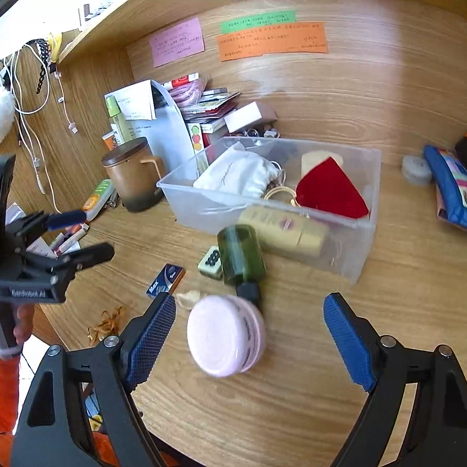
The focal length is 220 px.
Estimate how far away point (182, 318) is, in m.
0.20
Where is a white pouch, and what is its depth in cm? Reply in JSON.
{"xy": [241, 172], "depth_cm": 30.6}
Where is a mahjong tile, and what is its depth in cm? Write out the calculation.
Location: (211, 262)
Opposite edges: (208, 249), (210, 278)
Apparent span = √((210 − 208)² + (278 − 249)²) = 29 px
Actual span ≈ 3.3 cm
Distance from the camera = focal length × actual span / apparent span = 220 × 3.3 / 29 = 25.0 cm
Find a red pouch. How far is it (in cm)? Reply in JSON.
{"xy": [327, 190], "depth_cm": 22.9}
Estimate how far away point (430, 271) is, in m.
0.19
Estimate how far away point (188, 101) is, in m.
0.34
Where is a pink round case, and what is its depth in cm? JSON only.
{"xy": [225, 336], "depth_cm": 13.4}
